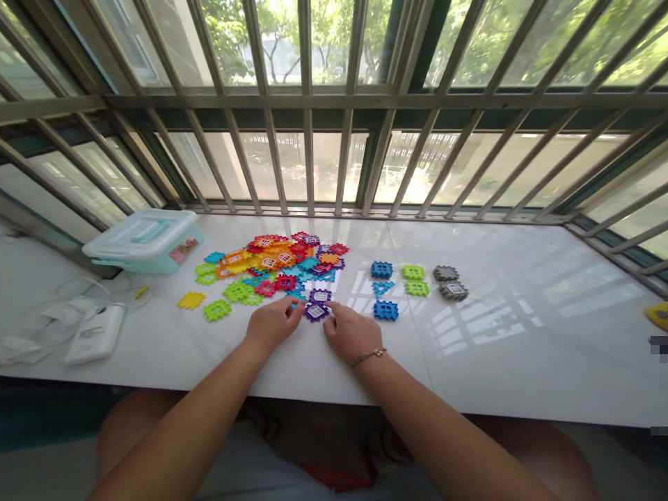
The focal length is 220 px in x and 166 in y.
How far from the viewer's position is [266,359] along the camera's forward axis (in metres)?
0.355

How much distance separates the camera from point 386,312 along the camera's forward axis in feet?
1.609

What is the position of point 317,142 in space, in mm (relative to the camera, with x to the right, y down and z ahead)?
(-420, -3559, 5438)

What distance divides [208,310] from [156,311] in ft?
0.418

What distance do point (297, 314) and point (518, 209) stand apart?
34.40 inches

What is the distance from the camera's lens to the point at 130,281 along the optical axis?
541 mm

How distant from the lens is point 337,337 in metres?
0.402

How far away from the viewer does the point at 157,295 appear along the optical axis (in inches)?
19.81

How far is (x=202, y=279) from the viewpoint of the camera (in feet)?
1.793

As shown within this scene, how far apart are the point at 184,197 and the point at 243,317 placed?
0.693m

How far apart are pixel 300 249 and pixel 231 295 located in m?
0.249

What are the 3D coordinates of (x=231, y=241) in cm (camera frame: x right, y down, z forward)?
(-38.8, -4.3, 78.9)

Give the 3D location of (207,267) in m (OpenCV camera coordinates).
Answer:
(-0.354, 0.062, 0.575)

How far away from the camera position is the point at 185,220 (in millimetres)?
563

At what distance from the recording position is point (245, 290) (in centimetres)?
51.8

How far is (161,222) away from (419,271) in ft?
2.361

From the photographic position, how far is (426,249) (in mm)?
998
